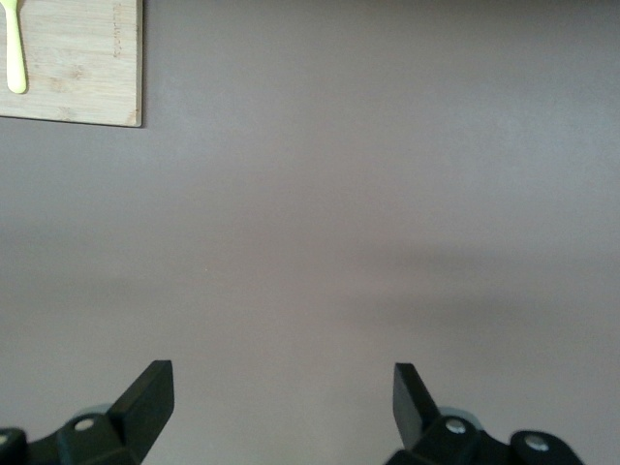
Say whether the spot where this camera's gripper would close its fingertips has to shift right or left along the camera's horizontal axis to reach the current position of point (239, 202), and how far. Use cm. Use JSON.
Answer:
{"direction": "left", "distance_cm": 9.7}

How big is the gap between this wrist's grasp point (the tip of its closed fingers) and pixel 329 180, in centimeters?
41.2

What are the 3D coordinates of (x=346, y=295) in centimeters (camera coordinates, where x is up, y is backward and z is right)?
(-9.6, -58.0, 5.2)

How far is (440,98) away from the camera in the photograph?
530mm

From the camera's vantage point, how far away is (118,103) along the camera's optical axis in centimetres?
51.9

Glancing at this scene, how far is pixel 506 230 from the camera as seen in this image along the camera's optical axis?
563 millimetres

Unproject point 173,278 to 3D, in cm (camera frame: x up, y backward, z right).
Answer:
(-6.8, -57.5, -21.3)

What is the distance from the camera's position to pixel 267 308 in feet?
1.92

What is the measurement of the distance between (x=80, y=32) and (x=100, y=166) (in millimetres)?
179

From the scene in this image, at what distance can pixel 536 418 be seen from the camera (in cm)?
61.7

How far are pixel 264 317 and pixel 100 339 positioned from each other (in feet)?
0.88

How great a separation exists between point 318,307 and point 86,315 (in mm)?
365

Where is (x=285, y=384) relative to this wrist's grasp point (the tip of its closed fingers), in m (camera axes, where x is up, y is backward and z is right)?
(-0.184, -0.442, -0.033)

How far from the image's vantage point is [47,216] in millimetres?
558

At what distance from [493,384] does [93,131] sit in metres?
0.73

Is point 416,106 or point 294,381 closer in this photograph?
point 416,106

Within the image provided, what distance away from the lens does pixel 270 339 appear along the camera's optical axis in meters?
0.59

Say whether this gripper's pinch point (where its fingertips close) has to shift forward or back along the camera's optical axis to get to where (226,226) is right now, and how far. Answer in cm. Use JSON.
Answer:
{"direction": "forward", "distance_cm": 39.8}

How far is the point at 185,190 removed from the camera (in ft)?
1.81

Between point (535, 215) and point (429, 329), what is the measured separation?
23.5 centimetres

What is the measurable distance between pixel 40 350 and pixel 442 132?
710 millimetres

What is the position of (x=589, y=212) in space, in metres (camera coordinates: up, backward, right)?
(0.032, -0.558, 0.417)

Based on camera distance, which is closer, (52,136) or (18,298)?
(52,136)

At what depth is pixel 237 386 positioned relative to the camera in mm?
607
